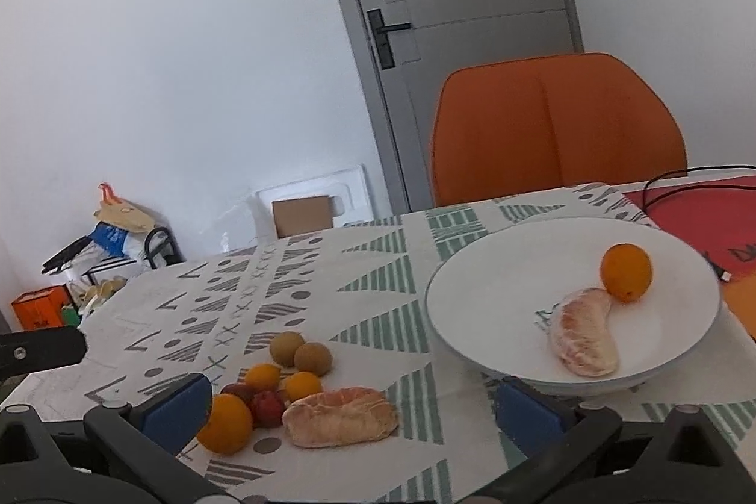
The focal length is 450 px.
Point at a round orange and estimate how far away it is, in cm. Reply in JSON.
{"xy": [299, 385], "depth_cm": 28.3}
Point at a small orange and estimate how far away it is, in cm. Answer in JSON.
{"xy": [626, 265], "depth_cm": 26.5}
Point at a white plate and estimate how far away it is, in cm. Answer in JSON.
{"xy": [489, 298], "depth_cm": 32.3}
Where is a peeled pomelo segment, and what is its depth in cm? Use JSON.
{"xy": [579, 336], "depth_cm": 24.3}
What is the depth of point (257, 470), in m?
0.24
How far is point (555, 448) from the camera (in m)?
0.07
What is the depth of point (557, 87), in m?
0.71
